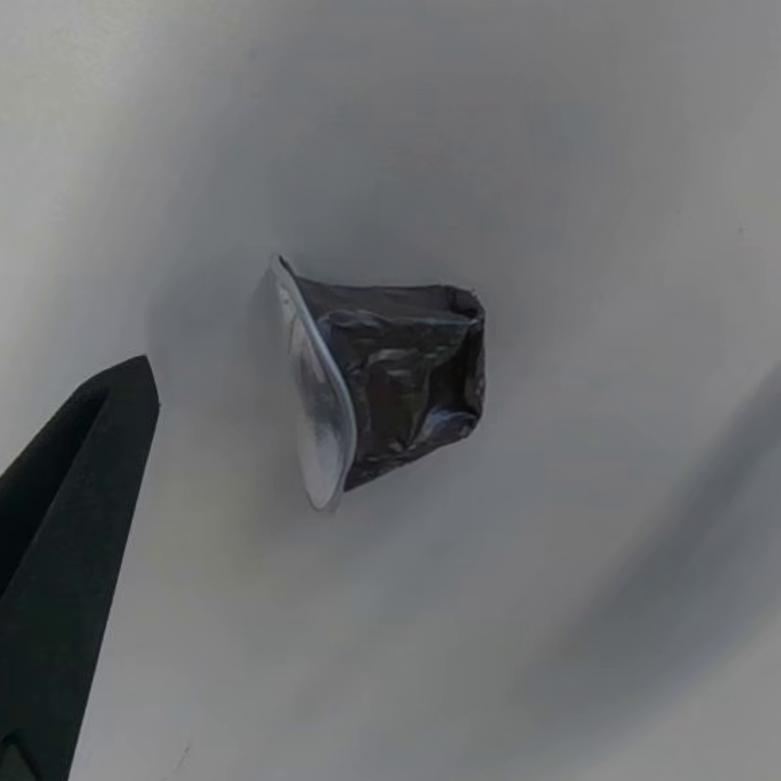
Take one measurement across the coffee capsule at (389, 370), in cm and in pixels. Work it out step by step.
Physical size ~ 2.6 cm
Endpoints: (295, 384), (485, 356)
Size in pixels = sqrt((485 - 295)**2 + (384 - 356)**2) = 192 px
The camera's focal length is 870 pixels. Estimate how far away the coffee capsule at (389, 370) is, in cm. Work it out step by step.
Depth = focal length * physical size / size in pixels = 870 * 2.6 / 192 = 11.8 cm
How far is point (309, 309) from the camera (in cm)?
10.5
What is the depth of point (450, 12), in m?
0.106
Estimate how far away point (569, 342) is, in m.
0.131
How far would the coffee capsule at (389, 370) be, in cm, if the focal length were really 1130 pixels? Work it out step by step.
Depth = focal length * physical size / size in pixels = 1130 * 2.6 / 192 = 15.3 cm
